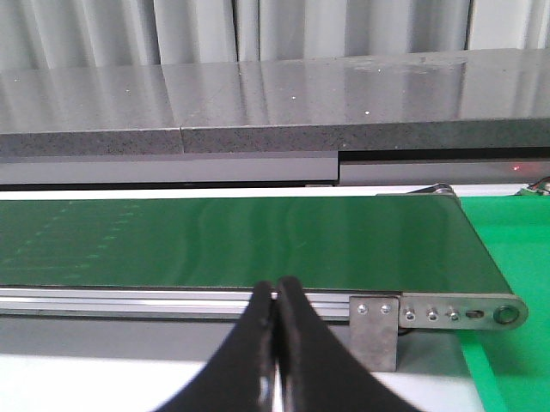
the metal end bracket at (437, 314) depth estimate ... 0.289 m.
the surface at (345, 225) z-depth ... 0.384 m.
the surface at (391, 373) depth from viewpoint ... 0.321 m.
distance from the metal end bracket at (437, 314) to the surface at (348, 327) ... 0.065 m.
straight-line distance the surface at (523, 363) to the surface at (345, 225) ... 0.170 m.
